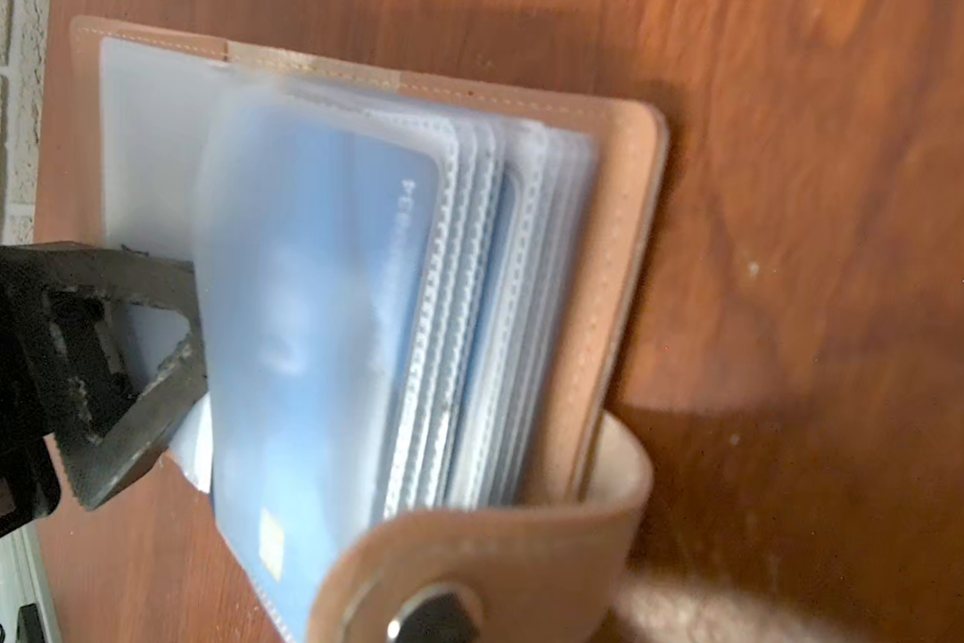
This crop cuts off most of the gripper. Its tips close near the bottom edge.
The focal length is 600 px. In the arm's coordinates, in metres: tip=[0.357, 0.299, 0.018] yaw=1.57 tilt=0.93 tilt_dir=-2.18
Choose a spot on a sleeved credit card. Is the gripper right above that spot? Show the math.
Sleeved credit card: at (317, 328)
Where the gripper would land: (493, 578)
Offset right in the picture: about -0.013 m
Offset up in the picture: about 0.041 m
Picture right, in the arm's axes = (cos(yaw), sin(yaw)) = (cos(1.57), sin(1.57)) = (0.001, 1.000)
Picture up, in the arm's axes = (-sin(yaw), cos(yaw)) = (-1.000, 0.001)
Move = offset right * picture right + offset up * picture up = -0.013 * (0.001, 1.000) + 0.041 * (-1.000, 0.001) = (-0.041, -0.013) m
Target = tip + move = (0.357, 0.299) + (-0.041, -0.013) = (0.316, 0.286) m
Distance to move = sqrt((-0.041)^2 + (-0.013)^2) = 0.043 m
Lined up (within 0.02 m)? 0.043 >= 0.02, so no
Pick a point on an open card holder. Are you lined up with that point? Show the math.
Open card holder: at (628, 255)
Where the gripper would land: (493, 578)
Offset right in the picture: about 0.028 m
Offset up in the picture: about 0.052 m
Picture right, in the arm's axes = (cos(yaw), sin(yaw)) = (cos(1.57), sin(1.57)) = (0.001, 1.000)
Picture up, in the arm's axes = (-sin(yaw), cos(yaw)) = (-1.000, 0.001)
Move = offset right * picture right + offset up * picture up = 0.028 * (0.001, 1.000) + 0.052 * (-1.000, 0.001) = (-0.052, 0.028) m
Target = tip + move = (0.357, 0.299) + (-0.052, 0.028) = (0.305, 0.327) m
Distance to move = sqrt((-0.052)^2 + 0.028^2) = 0.059 m
Lined up (within 0.02 m)? 0.059 >= 0.02, so no
